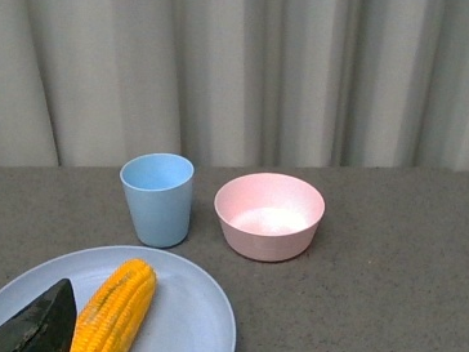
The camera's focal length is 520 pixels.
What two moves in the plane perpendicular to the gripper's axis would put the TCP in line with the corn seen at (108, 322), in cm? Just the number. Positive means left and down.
10.8, 23.2
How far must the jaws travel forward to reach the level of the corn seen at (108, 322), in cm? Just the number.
21.6
